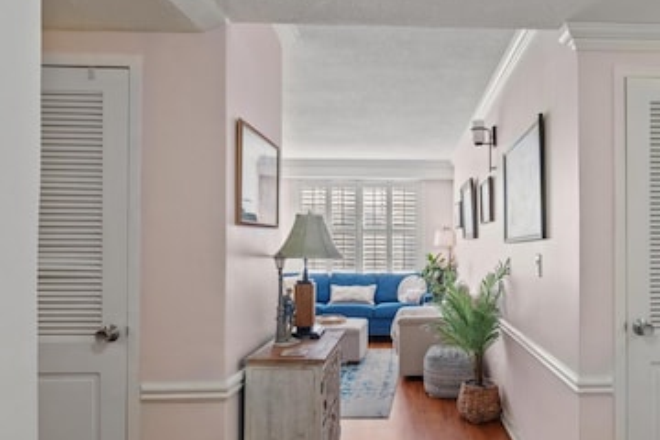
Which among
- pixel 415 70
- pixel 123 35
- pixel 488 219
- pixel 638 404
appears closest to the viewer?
pixel 638 404

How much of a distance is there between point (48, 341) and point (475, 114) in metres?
3.82

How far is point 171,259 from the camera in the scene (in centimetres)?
241

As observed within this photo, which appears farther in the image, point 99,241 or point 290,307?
point 290,307

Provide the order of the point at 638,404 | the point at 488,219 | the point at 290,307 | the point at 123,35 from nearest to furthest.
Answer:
the point at 638,404, the point at 123,35, the point at 290,307, the point at 488,219

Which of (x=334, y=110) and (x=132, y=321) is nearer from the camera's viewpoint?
(x=132, y=321)

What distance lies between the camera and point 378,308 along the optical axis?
7.25m

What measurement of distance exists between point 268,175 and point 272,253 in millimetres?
460

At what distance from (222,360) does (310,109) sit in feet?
10.5

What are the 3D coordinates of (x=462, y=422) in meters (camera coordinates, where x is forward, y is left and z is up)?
(3.78, -1.00, -1.51)

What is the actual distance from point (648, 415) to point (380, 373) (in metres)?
3.52

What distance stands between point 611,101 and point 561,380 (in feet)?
4.27

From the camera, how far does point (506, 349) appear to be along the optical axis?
368 centimetres

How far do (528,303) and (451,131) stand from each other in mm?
3051

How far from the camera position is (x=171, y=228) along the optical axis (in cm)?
242

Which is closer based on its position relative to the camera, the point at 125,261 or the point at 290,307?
the point at 125,261

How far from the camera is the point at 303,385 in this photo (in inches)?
97.0

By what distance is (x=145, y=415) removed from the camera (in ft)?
7.78

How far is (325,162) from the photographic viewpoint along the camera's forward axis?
822 cm

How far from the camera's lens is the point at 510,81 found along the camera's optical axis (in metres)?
3.56

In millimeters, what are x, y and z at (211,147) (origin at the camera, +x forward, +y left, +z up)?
(2417, 479, 303)

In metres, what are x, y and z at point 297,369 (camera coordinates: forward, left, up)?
(2.48, 0.13, -0.69)

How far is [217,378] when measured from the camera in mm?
2346
